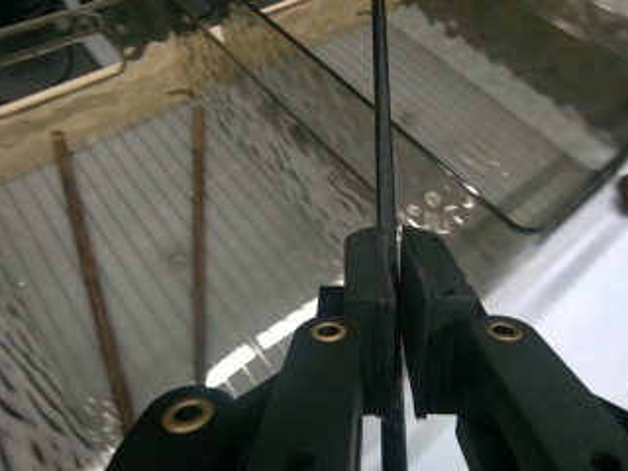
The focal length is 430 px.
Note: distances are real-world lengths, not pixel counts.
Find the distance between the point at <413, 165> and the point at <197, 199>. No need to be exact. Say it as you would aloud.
fourteen centimetres
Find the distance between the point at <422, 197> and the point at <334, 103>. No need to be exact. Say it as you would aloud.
seven centimetres
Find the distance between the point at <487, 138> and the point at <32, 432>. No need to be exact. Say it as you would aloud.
thirty centimetres
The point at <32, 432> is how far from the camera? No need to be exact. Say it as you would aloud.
fifteen centimetres
